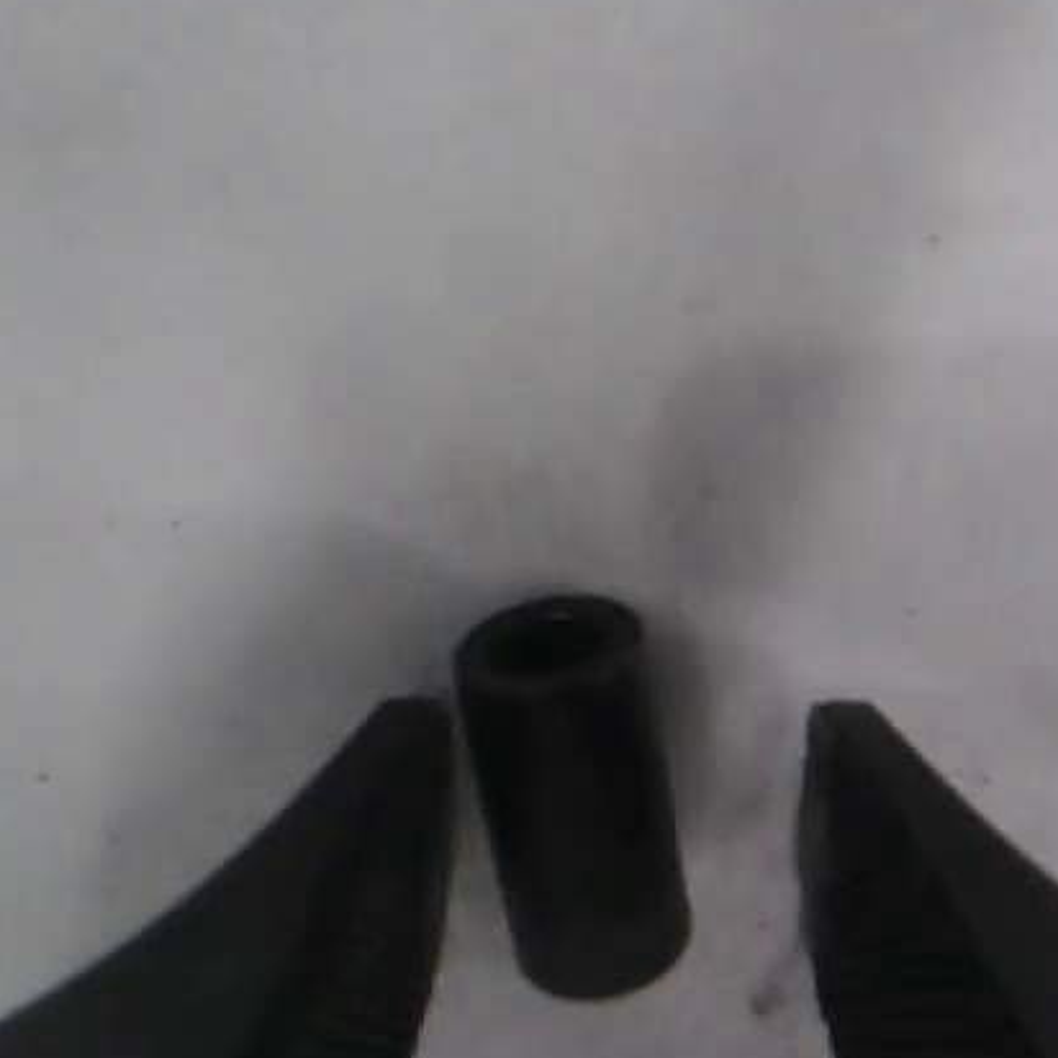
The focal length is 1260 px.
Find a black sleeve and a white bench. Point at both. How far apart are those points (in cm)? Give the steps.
Black sleeve: pixel (571, 799), depth ≈ 11.1 cm
White bench: pixel (173, 242), depth ≈ 11.2 cm
Offset across the image ≈ 6.1 cm
Depth offset = 11.2 − 11.1 = 0.1 cm
Total distance = √(offset across the image² + depth offset²) = √(6.1² + 0.1²) = 6.1 cm
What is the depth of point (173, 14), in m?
0.106
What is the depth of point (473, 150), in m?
0.112
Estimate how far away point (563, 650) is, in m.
0.119
